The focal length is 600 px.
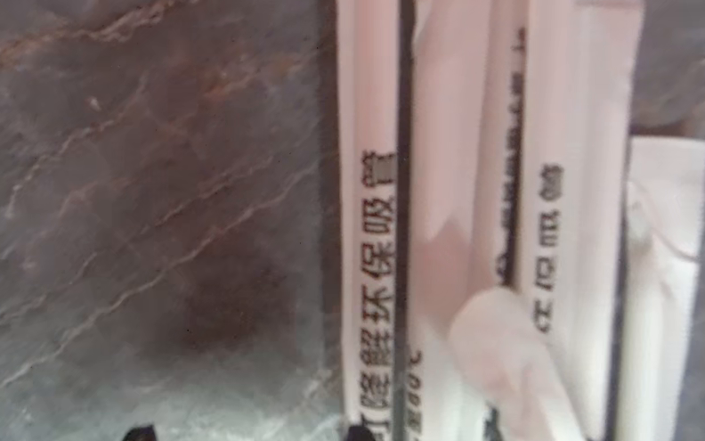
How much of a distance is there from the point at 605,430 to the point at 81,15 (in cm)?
12.6

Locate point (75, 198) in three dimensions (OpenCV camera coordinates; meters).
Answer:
(-0.051, -0.004, 0.104)

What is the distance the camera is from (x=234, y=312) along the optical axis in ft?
0.38

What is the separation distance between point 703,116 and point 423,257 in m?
0.06

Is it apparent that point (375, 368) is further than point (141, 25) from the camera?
Yes

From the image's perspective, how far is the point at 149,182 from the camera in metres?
0.11

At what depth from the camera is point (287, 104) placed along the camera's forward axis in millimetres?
109

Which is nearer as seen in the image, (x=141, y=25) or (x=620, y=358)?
(x=141, y=25)

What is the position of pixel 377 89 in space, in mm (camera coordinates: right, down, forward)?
(4, -22, 109)

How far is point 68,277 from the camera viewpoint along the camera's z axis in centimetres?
10.7

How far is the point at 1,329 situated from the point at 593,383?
0.11 meters

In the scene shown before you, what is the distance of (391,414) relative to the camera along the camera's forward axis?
12.5 cm

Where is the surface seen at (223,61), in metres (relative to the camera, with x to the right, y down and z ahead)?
(-0.024, -0.027, 0.104)

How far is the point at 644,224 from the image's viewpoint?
0.13 metres

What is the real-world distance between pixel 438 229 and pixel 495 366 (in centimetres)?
2.3

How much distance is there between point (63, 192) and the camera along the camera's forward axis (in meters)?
0.10

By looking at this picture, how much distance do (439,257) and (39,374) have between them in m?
0.08

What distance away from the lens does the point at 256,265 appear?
0.373 ft

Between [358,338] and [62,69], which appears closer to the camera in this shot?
[62,69]

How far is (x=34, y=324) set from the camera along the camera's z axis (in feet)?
0.35

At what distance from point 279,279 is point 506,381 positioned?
42 mm
